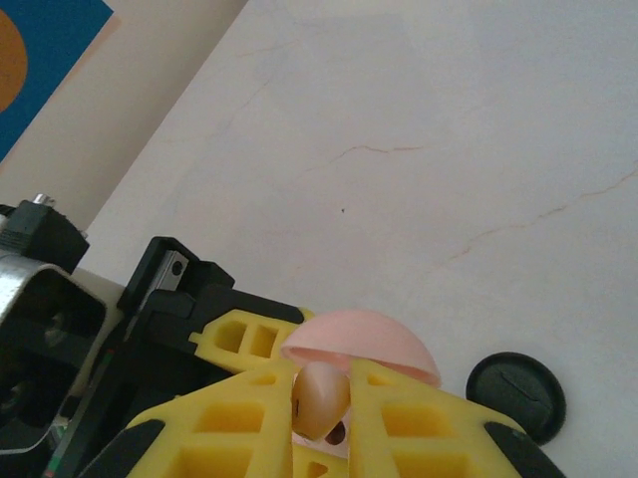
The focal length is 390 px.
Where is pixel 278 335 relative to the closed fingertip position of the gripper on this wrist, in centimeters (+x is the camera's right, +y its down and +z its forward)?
(-1.4, -0.1, 4.0)

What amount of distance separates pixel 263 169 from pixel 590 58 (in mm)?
311

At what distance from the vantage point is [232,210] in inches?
17.23

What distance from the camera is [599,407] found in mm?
202

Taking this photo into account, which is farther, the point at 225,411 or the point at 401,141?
the point at 401,141

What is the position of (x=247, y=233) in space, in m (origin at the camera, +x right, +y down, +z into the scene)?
(-0.071, -0.004, 0.407)

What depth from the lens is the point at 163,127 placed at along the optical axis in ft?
2.06

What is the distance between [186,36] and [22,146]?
0.33m

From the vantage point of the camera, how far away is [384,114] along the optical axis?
380 mm

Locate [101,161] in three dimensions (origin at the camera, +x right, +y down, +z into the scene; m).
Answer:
(-0.366, -0.129, 0.662)

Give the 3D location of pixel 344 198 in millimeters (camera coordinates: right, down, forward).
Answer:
(26, -36, 359)

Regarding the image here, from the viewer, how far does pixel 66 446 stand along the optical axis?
0.404ft

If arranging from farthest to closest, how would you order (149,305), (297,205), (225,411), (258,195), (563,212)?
(258,195) → (297,205) → (563,212) → (149,305) → (225,411)

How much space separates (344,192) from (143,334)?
25.2cm

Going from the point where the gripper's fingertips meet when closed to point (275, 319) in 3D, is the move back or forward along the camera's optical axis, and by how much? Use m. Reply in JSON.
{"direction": "forward", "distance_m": 0.043}

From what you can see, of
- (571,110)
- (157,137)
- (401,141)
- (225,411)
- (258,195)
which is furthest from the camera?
(157,137)

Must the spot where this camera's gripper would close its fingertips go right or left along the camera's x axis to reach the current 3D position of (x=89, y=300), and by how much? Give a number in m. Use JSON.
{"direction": "left", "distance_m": 0.066}

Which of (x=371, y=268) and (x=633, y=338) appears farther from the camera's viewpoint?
(x=371, y=268)

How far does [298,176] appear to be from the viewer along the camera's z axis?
15.93 inches

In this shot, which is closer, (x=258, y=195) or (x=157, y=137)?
(x=258, y=195)

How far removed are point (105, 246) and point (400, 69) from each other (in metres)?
0.46

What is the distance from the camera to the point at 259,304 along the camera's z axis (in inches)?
5.48

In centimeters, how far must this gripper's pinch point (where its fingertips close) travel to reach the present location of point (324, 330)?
1.9

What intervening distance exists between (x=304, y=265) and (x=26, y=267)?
0.27 meters

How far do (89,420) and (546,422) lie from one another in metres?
0.21

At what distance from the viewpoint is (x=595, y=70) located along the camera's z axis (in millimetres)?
286

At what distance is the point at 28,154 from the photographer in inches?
23.12
